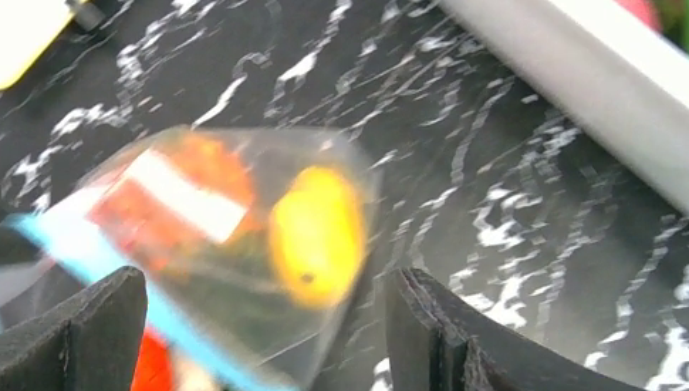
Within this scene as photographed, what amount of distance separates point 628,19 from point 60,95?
16.49 inches

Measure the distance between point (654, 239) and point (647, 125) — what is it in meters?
0.093

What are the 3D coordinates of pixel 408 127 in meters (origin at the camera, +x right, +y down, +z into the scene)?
(0.045, -0.049, 0.448)

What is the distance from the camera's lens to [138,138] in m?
0.474

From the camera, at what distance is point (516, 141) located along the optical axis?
43.4 cm

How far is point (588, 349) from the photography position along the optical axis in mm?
387

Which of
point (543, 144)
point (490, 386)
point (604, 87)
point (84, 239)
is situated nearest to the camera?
point (490, 386)

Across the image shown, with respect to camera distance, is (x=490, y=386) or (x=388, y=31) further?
(x=388, y=31)

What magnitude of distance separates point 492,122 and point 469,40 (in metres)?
0.068

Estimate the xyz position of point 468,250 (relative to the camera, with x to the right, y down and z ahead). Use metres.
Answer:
(0.081, 0.037, 0.415)

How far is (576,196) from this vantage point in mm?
417

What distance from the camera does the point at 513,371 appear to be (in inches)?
3.25

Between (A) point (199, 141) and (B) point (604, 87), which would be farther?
(A) point (199, 141)

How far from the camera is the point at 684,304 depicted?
389mm

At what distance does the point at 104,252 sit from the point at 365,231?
24.7 centimetres

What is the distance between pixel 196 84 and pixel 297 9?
100mm

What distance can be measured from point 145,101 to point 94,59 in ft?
0.218

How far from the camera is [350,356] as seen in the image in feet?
1.323

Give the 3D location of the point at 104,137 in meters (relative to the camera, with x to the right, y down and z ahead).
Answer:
(-0.192, -0.046, 0.478)

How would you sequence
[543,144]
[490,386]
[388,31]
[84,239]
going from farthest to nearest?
[388,31], [543,144], [84,239], [490,386]

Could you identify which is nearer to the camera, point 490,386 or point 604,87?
point 490,386

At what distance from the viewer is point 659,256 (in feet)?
1.310

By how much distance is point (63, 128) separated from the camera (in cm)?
48.6
